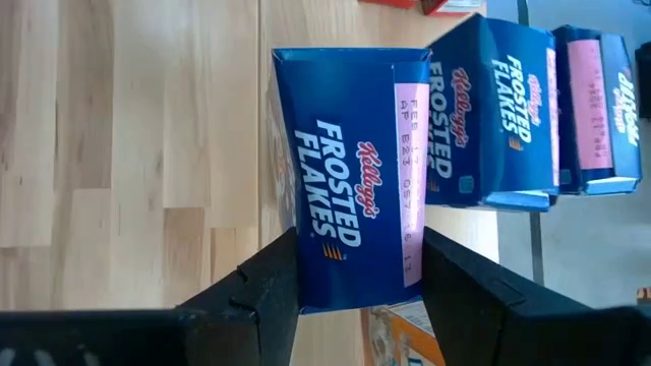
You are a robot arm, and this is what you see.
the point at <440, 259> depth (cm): 8.3
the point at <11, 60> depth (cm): 28.6
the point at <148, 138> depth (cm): 32.0
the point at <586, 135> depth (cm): 13.7
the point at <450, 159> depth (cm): 13.5
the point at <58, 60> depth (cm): 29.8
